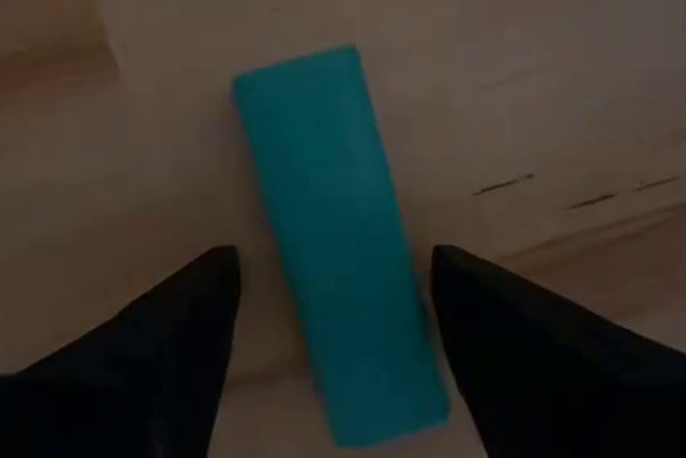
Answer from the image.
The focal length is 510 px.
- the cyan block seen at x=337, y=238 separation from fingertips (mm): 19
